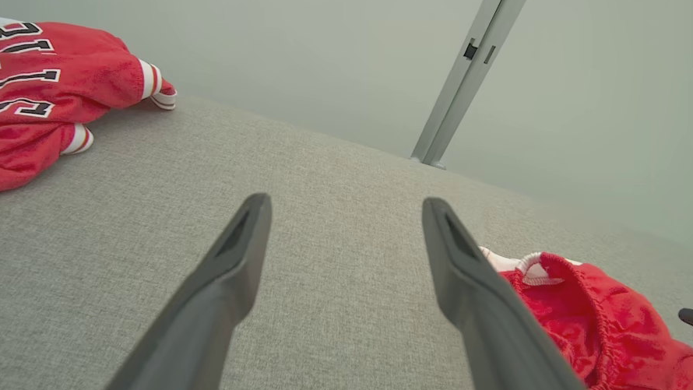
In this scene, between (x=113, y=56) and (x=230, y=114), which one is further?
(x=230, y=114)

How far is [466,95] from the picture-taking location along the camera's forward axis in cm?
71.3

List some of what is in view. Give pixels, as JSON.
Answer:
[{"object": "garment", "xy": [623, 356]}]

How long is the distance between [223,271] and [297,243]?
0.631 ft

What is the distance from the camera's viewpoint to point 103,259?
211mm

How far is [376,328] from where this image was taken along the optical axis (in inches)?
9.41

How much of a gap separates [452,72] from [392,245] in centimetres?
48.1

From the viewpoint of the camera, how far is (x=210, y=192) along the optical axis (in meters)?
0.285

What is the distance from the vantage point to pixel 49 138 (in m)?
0.242

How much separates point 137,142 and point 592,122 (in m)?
0.782

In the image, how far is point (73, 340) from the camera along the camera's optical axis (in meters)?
0.174

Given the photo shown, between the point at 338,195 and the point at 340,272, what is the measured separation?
93 mm

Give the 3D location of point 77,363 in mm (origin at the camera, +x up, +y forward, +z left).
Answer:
(-78, 167, 124)

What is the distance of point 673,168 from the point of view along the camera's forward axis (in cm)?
77.5

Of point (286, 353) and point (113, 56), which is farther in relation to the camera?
point (113, 56)

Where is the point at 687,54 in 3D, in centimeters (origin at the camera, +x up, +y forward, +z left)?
(24.5, 65.0, -59.5)

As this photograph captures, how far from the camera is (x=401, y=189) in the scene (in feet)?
1.275

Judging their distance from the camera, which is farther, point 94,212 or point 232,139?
point 232,139
